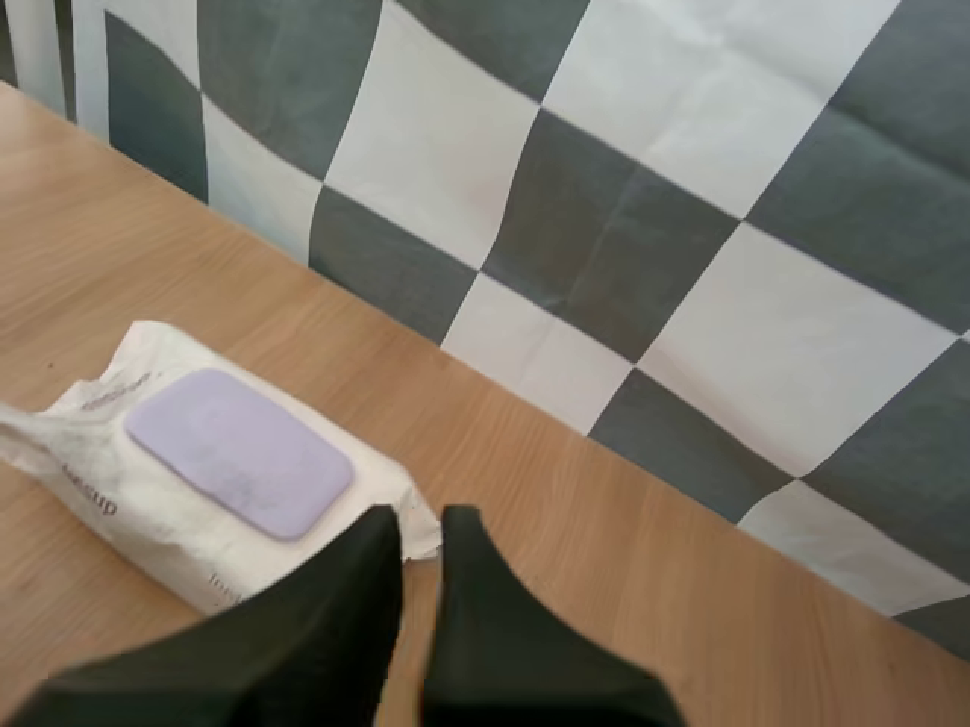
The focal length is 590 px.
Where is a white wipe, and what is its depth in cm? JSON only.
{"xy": [190, 544], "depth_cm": 28.1}
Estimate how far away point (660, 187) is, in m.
0.401
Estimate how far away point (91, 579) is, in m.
0.310
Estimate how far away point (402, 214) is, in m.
0.510
